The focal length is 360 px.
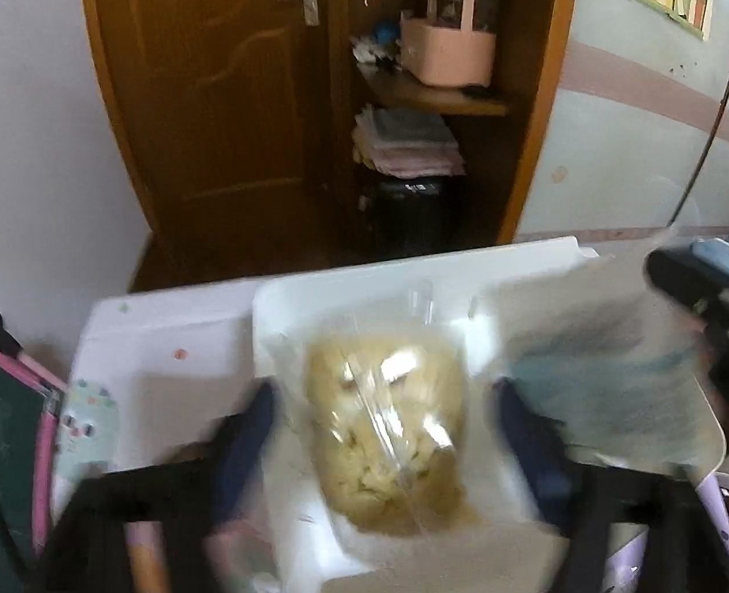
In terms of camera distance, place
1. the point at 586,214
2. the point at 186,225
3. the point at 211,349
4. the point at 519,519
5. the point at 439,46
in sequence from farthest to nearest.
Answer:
the point at 186,225, the point at 586,214, the point at 439,46, the point at 211,349, the point at 519,519

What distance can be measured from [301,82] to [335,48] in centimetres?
17.1

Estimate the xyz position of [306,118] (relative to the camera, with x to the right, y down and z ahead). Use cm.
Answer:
(-21.6, -64.1, 116.2)

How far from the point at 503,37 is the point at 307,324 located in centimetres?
75.4

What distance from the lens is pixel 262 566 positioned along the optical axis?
0.20m

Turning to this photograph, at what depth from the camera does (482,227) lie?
0.92 metres

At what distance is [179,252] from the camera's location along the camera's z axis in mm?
1392

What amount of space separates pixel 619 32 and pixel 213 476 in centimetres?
91.4

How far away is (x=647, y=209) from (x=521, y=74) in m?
0.69

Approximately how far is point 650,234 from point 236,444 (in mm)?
1401

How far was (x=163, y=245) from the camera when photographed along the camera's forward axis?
140.7 centimetres

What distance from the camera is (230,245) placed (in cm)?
140.6

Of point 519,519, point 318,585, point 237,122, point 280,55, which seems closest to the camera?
point 318,585

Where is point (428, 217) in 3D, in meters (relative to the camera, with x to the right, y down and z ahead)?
(0.199, -0.245, 1.077)

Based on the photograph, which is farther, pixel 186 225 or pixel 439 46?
pixel 186 225

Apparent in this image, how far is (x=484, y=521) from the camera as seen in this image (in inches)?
8.37

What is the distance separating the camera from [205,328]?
33.6cm

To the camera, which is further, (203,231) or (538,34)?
(203,231)

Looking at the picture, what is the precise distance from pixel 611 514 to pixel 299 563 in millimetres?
166

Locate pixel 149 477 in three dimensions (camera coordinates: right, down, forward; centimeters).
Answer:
(-5.3, 4.4, 6.7)

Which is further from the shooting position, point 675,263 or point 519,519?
point 519,519

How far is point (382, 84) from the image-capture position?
731 mm

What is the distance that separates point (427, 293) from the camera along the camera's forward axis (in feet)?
0.96
